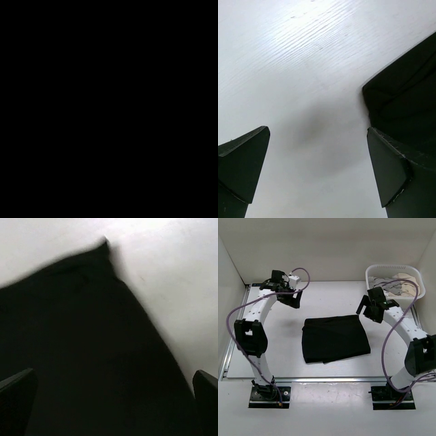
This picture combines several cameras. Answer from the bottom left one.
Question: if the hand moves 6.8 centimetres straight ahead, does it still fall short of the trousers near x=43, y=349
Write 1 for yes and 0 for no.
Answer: 1

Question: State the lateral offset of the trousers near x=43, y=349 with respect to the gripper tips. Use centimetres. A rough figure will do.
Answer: left by 8 centimetres

